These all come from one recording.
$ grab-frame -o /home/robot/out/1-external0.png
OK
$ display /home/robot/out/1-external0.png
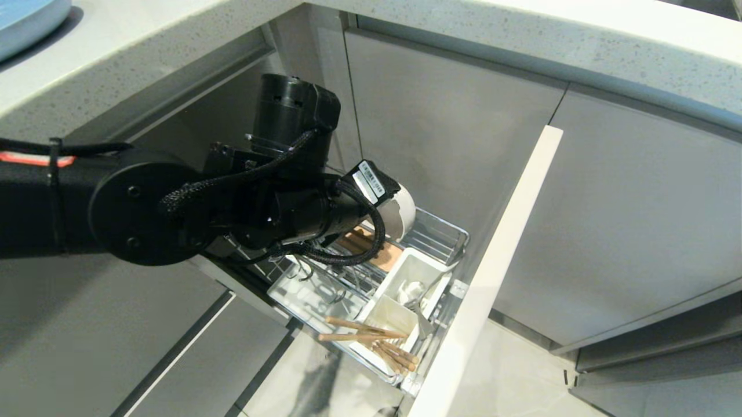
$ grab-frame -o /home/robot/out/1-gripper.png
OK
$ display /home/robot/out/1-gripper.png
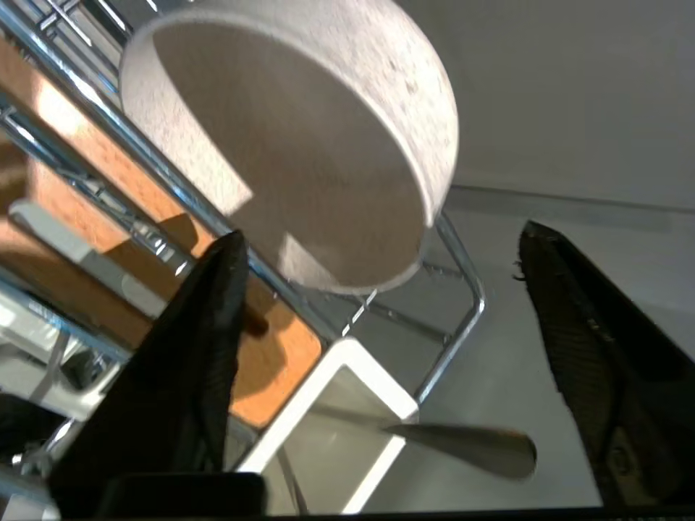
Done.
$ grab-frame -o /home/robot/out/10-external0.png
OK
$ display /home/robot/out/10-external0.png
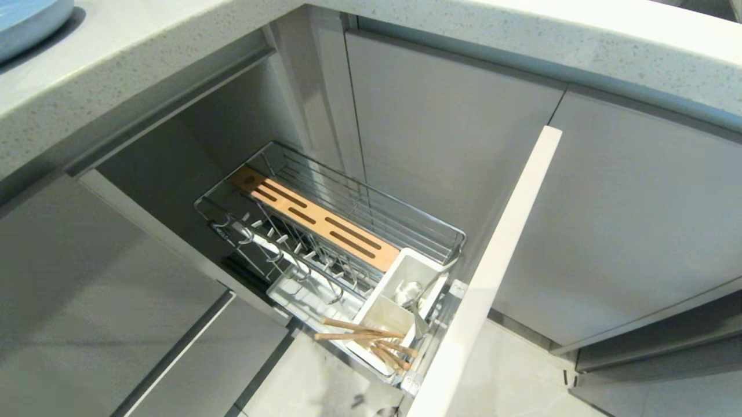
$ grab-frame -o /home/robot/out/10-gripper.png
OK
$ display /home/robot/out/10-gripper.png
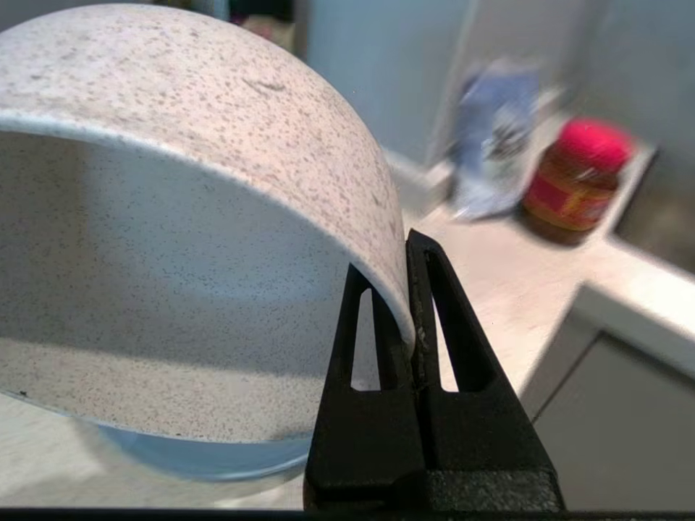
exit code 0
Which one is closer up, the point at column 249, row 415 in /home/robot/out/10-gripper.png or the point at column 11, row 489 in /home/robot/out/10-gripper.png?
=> The point at column 249, row 415 in /home/robot/out/10-gripper.png
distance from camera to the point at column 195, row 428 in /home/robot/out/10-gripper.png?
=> Approximately 18 cm
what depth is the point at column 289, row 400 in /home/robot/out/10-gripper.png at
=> Approximately 19 cm
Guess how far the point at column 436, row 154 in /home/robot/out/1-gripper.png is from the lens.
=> Approximately 13 cm
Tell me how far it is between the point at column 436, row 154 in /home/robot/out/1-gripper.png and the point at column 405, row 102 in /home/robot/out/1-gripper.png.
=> Approximately 2 cm
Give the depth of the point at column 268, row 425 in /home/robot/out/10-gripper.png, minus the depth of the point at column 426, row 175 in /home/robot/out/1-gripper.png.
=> 6 cm
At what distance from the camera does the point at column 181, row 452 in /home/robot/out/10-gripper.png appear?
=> Approximately 27 cm
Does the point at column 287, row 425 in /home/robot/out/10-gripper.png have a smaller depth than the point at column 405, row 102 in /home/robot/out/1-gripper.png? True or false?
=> False
